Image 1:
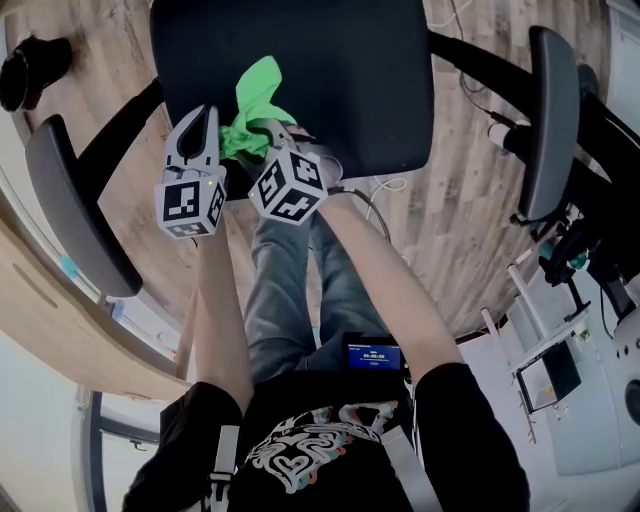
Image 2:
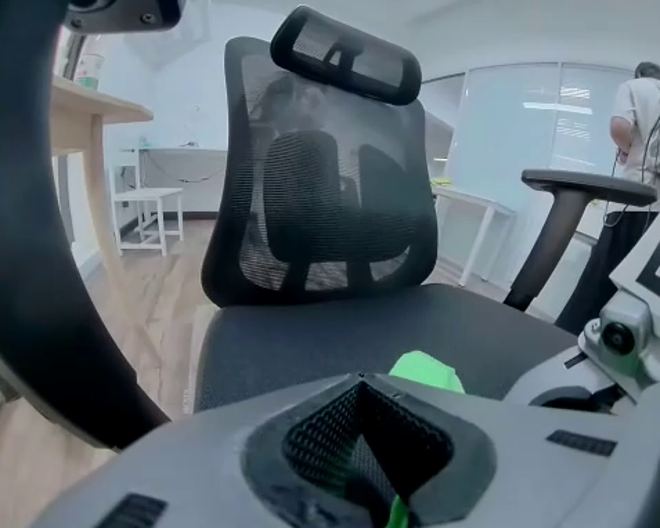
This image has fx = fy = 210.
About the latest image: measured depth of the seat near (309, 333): 0.254 m
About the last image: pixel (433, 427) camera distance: 0.054 m
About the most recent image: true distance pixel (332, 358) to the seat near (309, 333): 0.052 m
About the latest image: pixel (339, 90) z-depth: 0.401 m
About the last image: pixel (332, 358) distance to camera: 0.213 m
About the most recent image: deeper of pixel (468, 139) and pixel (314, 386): pixel (468, 139)
